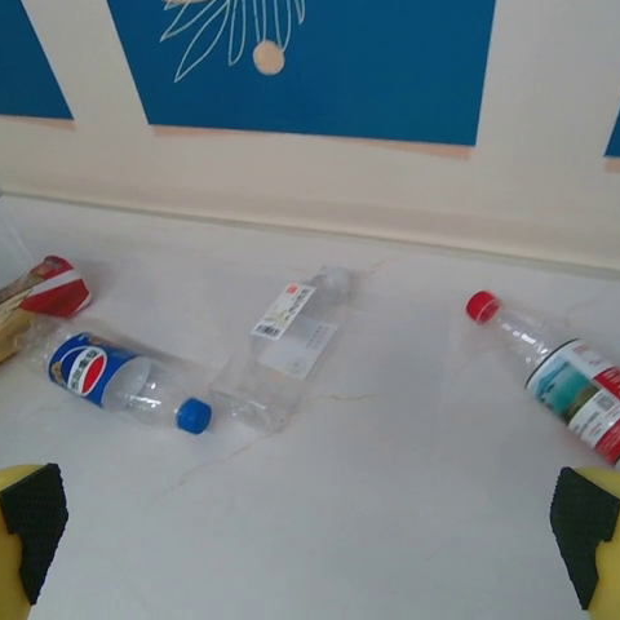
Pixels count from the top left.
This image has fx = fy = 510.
1. Would telling the robot to swing its gripper rightward in the camera frame send it away from it or toward it, with respect to the blue-labelled bottle seen at (x=105, y=373)?
Away from it
2. If the arm picks up objects in order from the right of the image to the left, which does it grab first, the red-capped bottle seen at (x=592, y=395) or the blue-labelled bottle seen at (x=105, y=373)?
The red-capped bottle
3. If this image were rotated 180 degrees, which side of the gripper would the red-capped bottle seen at (x=592, y=395) be on, left or right?
Left
